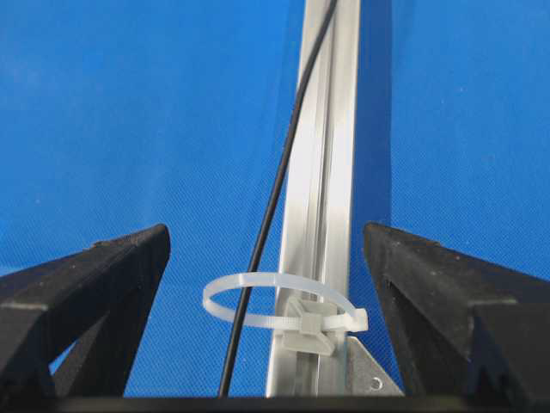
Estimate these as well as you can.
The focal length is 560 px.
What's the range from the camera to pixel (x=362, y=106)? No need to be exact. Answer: Roughly 31 centimetres.
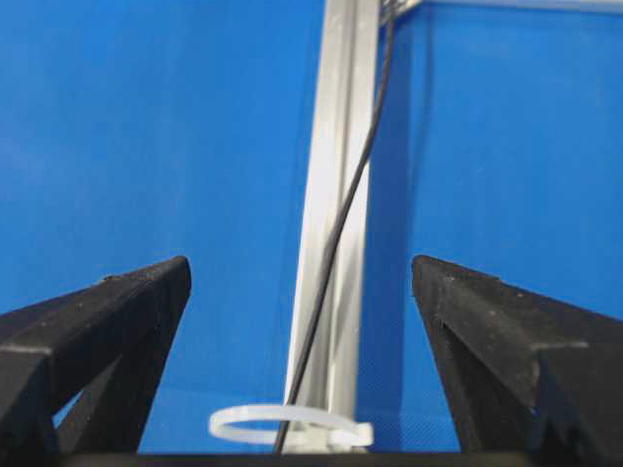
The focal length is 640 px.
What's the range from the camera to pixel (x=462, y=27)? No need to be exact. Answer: Roughly 39 centimetres.
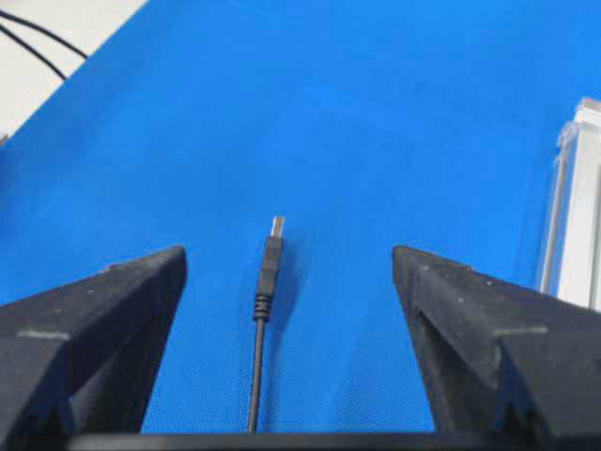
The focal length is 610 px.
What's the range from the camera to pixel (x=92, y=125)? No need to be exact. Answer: Roughly 29 centimetres.
